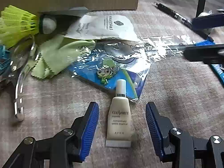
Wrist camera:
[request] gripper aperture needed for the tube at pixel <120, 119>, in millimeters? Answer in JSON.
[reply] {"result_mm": 22}
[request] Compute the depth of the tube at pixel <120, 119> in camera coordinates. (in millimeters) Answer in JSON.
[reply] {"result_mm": 129}
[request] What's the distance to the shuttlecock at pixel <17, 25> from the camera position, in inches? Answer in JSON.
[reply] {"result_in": 5.1}
